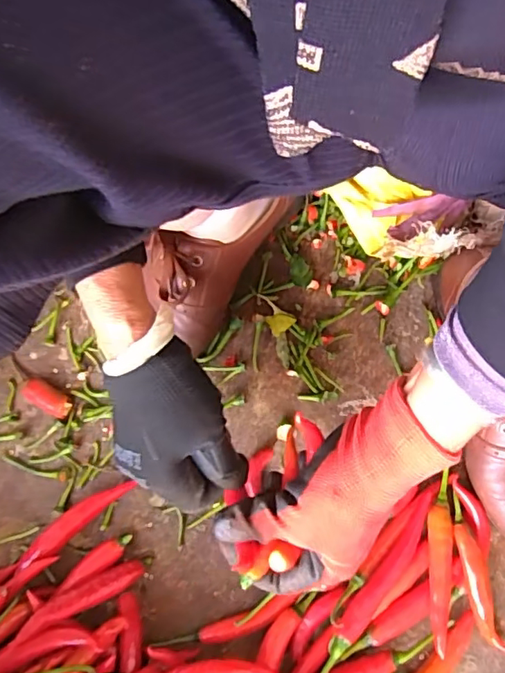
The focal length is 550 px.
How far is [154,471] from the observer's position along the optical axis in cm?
34.6

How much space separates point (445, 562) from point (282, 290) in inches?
10.48

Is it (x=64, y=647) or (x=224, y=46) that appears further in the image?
(x=64, y=647)

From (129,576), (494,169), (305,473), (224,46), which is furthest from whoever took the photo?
(129,576)

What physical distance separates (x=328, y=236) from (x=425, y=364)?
0.800ft

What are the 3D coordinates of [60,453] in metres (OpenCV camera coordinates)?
(-0.157, 0.099, 0.476)

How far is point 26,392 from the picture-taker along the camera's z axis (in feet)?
1.613

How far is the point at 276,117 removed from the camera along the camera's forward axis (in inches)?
6.91

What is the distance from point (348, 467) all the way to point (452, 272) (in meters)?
0.201

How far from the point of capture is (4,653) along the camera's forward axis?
1.307ft

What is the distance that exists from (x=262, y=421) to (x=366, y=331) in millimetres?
123

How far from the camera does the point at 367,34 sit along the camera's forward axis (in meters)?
0.139

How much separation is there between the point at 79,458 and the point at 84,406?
0.145 feet

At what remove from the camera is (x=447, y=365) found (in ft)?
0.894

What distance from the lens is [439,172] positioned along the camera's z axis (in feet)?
1.000

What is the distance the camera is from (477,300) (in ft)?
0.874

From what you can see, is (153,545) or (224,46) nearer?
(224,46)

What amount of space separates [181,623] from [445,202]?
39.7 cm

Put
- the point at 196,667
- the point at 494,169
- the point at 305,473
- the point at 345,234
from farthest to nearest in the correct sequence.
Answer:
1. the point at 345,234
2. the point at 196,667
3. the point at 305,473
4. the point at 494,169

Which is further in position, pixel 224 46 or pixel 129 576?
pixel 129 576

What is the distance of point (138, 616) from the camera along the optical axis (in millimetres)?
433

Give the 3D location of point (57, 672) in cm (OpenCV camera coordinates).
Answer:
(-13.4, 23.6, 39.6)

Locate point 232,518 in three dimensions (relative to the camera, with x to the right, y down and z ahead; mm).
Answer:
(-10, 113, 341)
